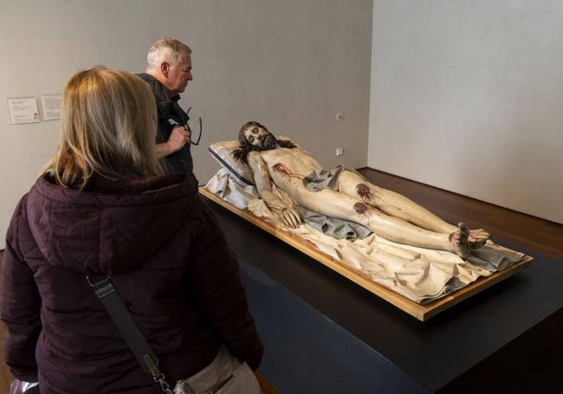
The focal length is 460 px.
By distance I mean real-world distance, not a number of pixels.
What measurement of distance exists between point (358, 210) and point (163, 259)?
1.57 metres

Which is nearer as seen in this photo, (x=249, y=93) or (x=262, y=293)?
(x=262, y=293)

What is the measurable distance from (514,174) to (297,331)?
322cm

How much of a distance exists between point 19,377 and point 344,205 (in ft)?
5.47

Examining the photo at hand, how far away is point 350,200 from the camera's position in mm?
2467

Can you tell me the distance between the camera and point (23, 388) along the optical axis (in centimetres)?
125

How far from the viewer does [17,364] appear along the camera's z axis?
122cm

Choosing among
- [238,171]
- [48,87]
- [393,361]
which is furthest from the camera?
[48,87]

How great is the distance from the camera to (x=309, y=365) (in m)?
2.02

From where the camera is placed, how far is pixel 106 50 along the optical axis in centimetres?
388

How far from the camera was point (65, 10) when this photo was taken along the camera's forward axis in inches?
143

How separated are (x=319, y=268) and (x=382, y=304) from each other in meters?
0.41

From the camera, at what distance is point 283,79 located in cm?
496

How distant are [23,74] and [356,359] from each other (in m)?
3.32

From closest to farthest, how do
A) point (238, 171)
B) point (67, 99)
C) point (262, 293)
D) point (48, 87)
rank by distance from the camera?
point (67, 99) → point (262, 293) → point (238, 171) → point (48, 87)

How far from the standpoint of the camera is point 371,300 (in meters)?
1.92

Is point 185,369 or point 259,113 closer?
point 185,369

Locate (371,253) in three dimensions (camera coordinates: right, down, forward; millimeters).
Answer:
(437, 274, 2225)

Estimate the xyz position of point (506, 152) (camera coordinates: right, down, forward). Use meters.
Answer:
(2.13, -0.42, 4.32)

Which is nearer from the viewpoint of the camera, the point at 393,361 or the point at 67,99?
the point at 67,99

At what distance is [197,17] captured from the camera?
4.23 meters

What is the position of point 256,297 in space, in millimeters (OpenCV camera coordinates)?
(-125, 507, 2305)

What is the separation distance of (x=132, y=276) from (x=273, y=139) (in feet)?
7.43
